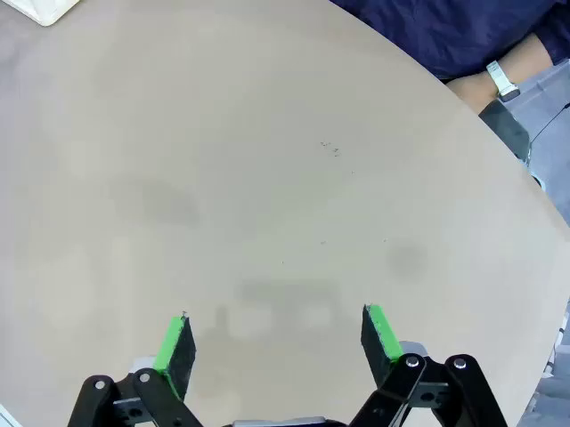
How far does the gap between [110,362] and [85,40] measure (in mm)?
337

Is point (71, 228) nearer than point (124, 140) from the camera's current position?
Yes

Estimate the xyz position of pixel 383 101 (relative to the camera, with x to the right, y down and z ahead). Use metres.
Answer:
(0.107, -0.130, 0.317)

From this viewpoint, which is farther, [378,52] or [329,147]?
[378,52]

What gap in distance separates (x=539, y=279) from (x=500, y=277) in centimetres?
8.9

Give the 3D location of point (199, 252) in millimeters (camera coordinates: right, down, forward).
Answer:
(-70, 25, 256)

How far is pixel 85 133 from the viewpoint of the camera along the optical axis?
253 mm

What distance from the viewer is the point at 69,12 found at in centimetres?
27.0

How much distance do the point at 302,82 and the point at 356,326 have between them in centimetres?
24.2

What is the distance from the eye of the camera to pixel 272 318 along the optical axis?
257 millimetres

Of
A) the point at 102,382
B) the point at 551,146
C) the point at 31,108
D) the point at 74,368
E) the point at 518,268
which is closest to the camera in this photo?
the point at 102,382

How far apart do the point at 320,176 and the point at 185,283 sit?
150 millimetres

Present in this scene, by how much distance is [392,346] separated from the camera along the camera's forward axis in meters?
0.104

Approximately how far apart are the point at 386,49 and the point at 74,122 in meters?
0.357

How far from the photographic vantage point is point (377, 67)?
32.6 centimetres

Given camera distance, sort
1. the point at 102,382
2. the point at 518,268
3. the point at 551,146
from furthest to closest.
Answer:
the point at 551,146
the point at 518,268
the point at 102,382

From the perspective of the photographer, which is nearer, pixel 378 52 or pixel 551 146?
pixel 378 52

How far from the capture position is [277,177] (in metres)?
0.279

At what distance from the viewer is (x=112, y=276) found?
0.238 meters

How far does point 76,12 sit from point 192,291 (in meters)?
0.367

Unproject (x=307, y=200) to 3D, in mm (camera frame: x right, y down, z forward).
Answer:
(20, -19, 281)

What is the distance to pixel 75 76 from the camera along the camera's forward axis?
26.0cm

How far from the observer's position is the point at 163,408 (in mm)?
75
